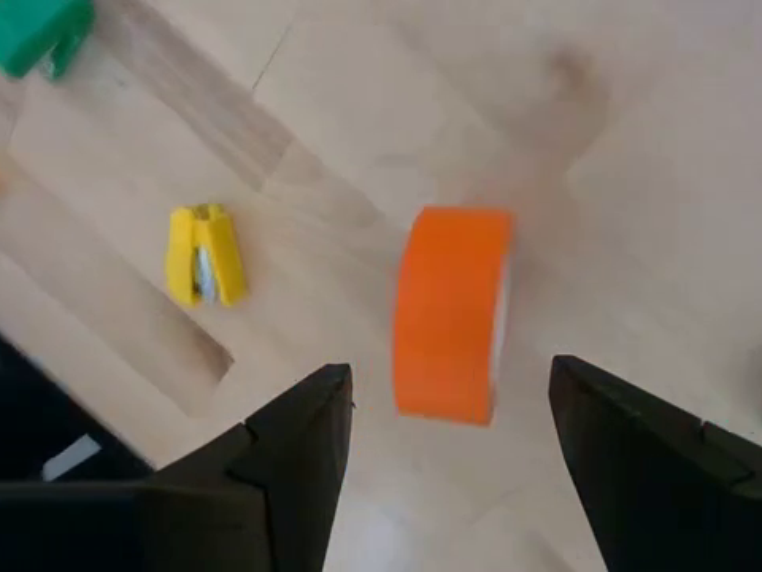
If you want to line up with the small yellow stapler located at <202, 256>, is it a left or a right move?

left

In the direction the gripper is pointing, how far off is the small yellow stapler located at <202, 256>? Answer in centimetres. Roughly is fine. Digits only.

9

